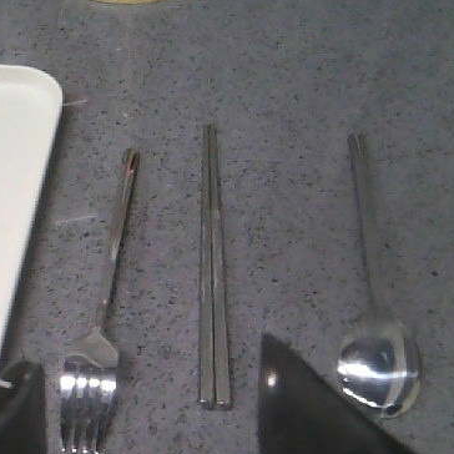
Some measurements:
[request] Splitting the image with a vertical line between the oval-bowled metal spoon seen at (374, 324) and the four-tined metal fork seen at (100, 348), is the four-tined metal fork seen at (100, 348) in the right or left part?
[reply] left
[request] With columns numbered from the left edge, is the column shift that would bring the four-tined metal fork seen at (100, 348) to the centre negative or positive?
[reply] positive
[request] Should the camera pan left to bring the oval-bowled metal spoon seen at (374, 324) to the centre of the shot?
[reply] no
